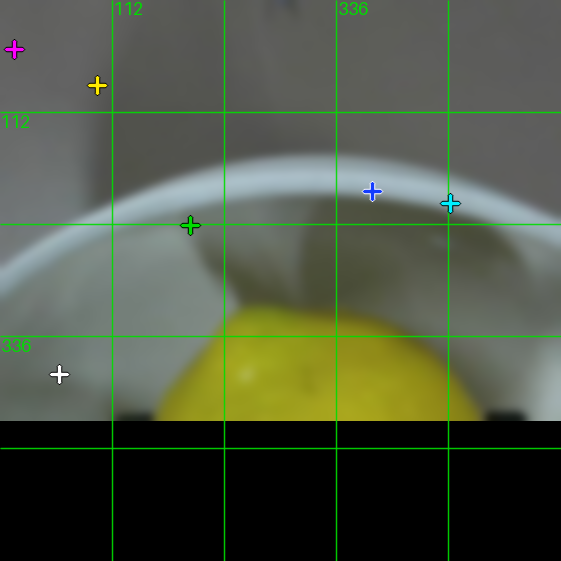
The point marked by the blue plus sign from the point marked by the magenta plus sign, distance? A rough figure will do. 9 centimeters
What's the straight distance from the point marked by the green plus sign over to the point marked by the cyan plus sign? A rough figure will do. 6 centimeters
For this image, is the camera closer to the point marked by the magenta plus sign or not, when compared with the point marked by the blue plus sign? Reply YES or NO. NO
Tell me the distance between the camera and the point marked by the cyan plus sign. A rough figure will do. 15 centimeters
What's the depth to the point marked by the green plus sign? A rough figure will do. 17 centimeters
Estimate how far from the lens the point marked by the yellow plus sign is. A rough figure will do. 17 centimeters
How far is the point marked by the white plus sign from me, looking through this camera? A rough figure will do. 17 centimeters
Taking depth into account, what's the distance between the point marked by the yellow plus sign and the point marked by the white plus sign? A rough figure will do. 6 centimeters
